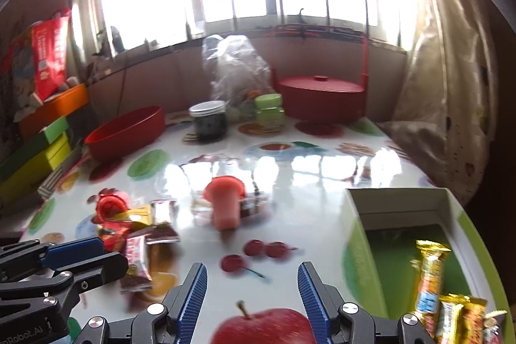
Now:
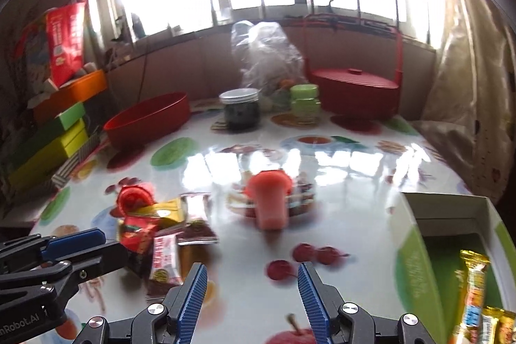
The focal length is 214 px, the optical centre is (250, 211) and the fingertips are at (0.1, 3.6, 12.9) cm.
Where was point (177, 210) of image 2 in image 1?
[147, 215]
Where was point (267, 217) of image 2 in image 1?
[221, 217]
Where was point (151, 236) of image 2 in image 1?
[124, 238]
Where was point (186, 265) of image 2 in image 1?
[154, 261]
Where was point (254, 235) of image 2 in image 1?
[211, 234]
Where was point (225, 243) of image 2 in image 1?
[186, 242]
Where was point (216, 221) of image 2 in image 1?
[179, 223]
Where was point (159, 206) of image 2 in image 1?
[132, 212]
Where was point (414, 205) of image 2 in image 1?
[359, 200]
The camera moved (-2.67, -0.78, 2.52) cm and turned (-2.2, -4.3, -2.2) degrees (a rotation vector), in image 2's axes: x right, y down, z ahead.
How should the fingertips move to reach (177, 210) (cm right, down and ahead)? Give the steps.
In image 1: (147, 215)
Lens distortion: too large to triangulate
Depth by eye: about 20.7 cm
Right of the camera: about -7.4 cm
Down from the camera: about -0.1 cm
Offset = (right, down, depth) - fingertips = (-7.4, -0.1, 20.7) - (0.1, 3.6, 12.9) = (-7.5, -3.7, 7.8) cm
Would the fingertips close on that exact spot? no
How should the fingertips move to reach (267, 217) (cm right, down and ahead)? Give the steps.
In image 1: (221, 217)
Lens distortion: small
Without the rotation = (221, 217) rotated by (2.2, 4.3, 2.2) degrees = (237, 208)
Shift in x = 237 - 267 = -30 px
Pixels from centre = 237 - 250 = -13 px
Depth = (focal length * move right - pixels from centre * move ahead) / shift = (214 * (-2.67) - (-13) * 2.52) / (-30) = (-571.38 - (-32.76)) / (-30) = -538.62 / (-30) = 18.0 cm
Right of the camera = (x - centre x) * depth / focal length = (267 - 250) * 18.0 / 214 = 1.4 cm
Down from the camera = (y - centre y) * depth / focal length = (217 - 211) * 18.0 / 214 = 0.5 cm
Offset = (right, down, depth) - fingertips = (1.4, 0.5, 18.0) - (0.1, 3.6, 12.9) = (1.3, -3.1, 5.1) cm
Would the fingertips close on that exact spot? no
